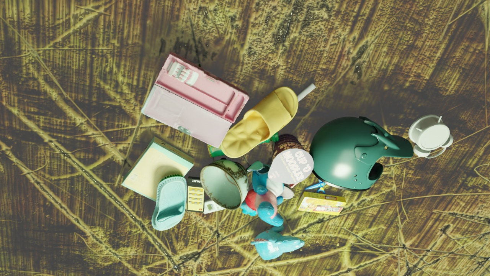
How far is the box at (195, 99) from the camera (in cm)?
91.7
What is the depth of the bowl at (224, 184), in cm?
106.4
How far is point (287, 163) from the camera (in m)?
0.986
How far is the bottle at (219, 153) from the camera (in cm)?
104.0
